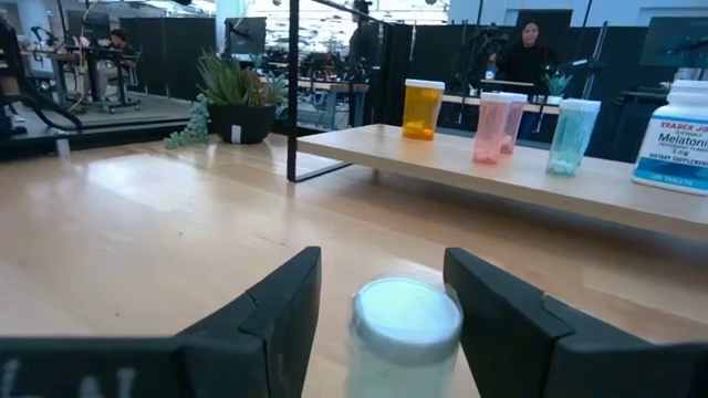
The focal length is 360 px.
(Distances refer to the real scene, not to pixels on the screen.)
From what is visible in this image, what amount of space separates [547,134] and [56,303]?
10.627 feet

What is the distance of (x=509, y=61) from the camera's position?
10.011 ft

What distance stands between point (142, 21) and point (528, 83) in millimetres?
4558

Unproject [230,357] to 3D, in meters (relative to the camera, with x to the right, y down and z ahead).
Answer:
(-0.015, 0.020, 0.044)

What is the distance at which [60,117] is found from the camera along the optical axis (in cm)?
47.2

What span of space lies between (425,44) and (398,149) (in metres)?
3.693

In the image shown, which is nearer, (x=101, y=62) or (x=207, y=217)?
(x=207, y=217)

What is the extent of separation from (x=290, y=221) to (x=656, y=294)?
9.15 inches

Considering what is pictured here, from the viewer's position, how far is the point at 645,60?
8.821 ft

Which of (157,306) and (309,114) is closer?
(157,306)

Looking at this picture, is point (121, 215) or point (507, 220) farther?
point (507, 220)

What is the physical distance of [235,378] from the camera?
0.046 meters

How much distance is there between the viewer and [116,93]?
4661 mm

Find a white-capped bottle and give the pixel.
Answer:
[404,326]

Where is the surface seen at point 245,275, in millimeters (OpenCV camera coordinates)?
(-58, 42, 198)

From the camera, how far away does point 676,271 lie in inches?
9.14

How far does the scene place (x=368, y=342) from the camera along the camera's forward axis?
8.1cm

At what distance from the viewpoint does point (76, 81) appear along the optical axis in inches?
163.07
